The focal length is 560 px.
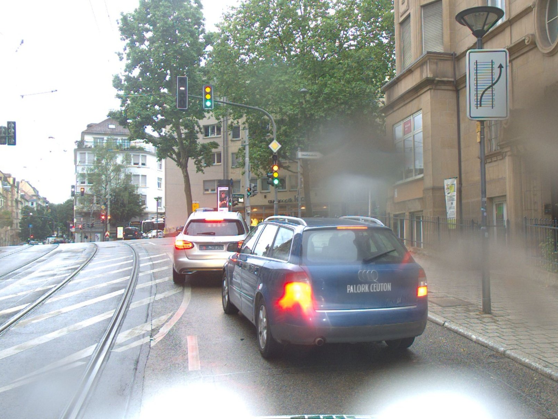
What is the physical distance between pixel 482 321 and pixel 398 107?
1410cm

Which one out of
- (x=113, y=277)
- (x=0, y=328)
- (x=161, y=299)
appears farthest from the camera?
(x=113, y=277)

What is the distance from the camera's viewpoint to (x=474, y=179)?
1722 cm

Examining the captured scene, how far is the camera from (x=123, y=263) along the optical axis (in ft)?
54.6

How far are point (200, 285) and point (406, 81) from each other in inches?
465

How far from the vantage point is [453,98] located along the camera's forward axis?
18.0m

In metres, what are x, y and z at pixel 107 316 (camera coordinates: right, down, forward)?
(-2.51, 1.49, 8.39)

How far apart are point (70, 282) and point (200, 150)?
42116 millimetres

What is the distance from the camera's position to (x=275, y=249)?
621 centimetres

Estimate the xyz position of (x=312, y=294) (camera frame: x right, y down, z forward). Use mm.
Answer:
(318, 763, 5316)

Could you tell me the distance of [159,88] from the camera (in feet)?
176

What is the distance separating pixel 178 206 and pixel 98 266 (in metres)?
49.9

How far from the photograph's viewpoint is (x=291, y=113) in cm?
4270

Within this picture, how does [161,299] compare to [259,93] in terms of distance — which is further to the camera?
[259,93]

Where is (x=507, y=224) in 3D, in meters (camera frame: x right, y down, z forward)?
(5.83, 0.36, 14.08)

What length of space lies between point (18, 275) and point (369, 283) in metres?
11.9

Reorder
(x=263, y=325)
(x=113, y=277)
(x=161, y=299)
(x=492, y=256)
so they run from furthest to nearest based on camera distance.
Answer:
(x=492, y=256) > (x=113, y=277) > (x=161, y=299) > (x=263, y=325)

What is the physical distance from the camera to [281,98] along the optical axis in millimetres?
43038

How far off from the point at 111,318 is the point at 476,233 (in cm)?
1149

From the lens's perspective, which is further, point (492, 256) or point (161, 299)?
point (492, 256)

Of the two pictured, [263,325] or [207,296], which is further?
[207,296]

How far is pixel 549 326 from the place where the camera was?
706 centimetres

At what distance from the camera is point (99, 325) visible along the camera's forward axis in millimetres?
7721
